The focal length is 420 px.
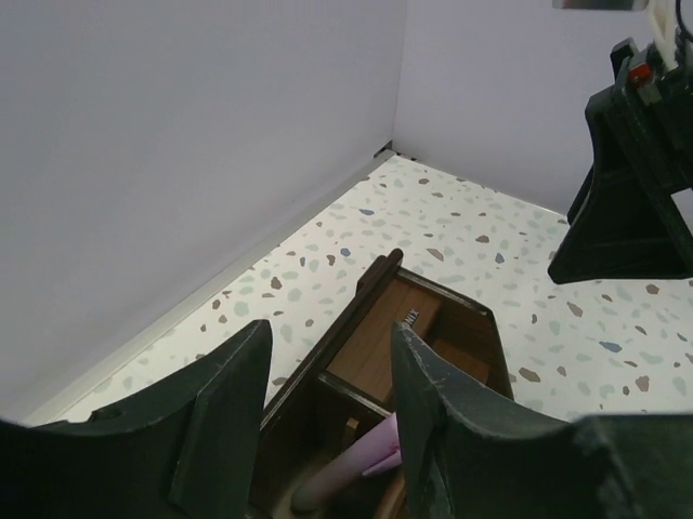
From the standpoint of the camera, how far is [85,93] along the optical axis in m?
0.297

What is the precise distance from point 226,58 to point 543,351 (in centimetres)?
41.8

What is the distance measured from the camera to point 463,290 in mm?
482

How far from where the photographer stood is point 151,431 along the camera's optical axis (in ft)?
0.199

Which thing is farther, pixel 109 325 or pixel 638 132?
pixel 109 325

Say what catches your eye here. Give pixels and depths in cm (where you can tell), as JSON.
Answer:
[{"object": "pink pen", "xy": [363, 463], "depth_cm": 21.3}, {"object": "organizer", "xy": [417, 324]}]

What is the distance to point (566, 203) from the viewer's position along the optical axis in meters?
0.646

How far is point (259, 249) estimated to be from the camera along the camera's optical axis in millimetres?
520

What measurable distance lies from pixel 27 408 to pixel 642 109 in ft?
1.564

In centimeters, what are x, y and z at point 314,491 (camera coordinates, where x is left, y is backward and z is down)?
(2.2, -23.7, 12.9)

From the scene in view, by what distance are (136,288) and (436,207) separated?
395 millimetres

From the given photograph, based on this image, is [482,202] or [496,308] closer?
[496,308]

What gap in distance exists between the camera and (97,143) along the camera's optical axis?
320 millimetres

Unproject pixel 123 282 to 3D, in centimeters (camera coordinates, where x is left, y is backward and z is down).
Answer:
(21.6, -39.4, 1.9)

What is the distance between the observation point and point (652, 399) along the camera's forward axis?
1.274 feet

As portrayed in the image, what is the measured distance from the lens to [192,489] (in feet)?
0.246

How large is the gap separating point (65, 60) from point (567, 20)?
1.795 feet

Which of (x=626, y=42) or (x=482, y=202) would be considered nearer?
(x=626, y=42)
